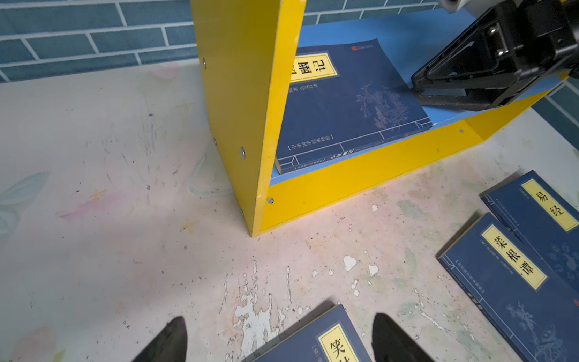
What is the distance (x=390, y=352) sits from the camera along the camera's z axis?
0.08 meters

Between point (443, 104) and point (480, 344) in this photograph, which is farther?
point (480, 344)

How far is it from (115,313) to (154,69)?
15.65 inches

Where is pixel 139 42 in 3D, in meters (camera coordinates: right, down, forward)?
(-0.291, -0.248, 0.448)

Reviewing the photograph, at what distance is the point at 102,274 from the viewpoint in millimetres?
274

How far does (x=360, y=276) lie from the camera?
0.33 m

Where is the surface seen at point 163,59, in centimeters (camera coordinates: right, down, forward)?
(-26.7, -23.8, 49.1)

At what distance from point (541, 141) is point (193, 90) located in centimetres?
75.1

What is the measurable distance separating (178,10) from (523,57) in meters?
0.50

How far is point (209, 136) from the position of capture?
0.40 m

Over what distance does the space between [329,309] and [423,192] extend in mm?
257

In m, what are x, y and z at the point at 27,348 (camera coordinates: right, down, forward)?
(-0.279, 0.165, 0.228)

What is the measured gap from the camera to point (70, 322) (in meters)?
0.24

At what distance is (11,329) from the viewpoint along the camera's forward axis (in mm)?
232

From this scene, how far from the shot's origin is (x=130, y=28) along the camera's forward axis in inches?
16.75

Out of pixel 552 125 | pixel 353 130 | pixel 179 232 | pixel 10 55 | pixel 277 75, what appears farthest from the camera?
pixel 552 125

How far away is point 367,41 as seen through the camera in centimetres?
29.9

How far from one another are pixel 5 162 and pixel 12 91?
13.7cm

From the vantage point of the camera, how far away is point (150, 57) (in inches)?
18.79

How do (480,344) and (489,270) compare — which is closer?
(480,344)

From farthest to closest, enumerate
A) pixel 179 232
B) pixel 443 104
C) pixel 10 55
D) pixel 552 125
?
pixel 552 125 > pixel 10 55 > pixel 179 232 > pixel 443 104

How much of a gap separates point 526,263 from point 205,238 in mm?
484

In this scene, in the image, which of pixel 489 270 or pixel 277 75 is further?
pixel 489 270
